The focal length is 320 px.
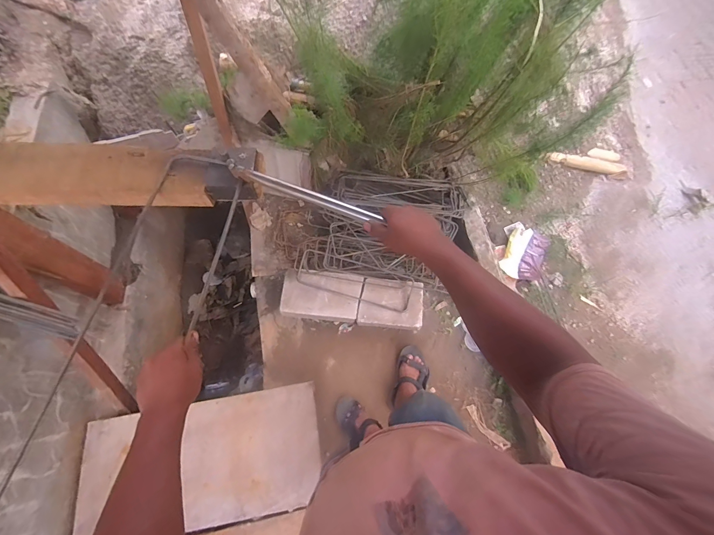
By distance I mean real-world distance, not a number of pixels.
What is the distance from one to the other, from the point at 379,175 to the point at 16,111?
1.346m

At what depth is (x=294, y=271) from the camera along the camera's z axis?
4.631 feet

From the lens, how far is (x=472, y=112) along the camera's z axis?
1190 mm

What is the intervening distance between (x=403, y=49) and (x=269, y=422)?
1.335 meters

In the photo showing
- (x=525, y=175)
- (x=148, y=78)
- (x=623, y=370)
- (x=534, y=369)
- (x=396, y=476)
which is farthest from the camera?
(x=525, y=175)

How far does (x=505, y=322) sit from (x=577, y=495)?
22.9cm

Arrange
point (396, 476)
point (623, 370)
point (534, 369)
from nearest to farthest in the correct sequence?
point (396, 476)
point (534, 369)
point (623, 370)

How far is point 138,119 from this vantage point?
132.6 centimetres

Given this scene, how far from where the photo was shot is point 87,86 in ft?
4.324

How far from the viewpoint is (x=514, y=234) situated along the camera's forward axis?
151.6cm

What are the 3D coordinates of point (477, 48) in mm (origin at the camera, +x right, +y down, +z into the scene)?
(381, -693, 1027)

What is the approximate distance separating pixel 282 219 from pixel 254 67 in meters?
0.720

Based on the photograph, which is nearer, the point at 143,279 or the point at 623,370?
the point at 623,370

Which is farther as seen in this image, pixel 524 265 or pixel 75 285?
pixel 524 265

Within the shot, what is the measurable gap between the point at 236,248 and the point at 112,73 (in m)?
0.989

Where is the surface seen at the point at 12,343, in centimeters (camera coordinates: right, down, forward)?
(-103.1, 22.8, 97.3)

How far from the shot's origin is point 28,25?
1.217 meters

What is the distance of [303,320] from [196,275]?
89.6 cm

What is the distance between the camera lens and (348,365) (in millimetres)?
1331

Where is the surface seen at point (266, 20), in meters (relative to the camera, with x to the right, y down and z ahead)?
(-0.336, -0.918, 1.209)

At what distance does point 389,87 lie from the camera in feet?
3.405

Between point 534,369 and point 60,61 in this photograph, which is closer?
point 534,369

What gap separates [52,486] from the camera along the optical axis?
1.048 m
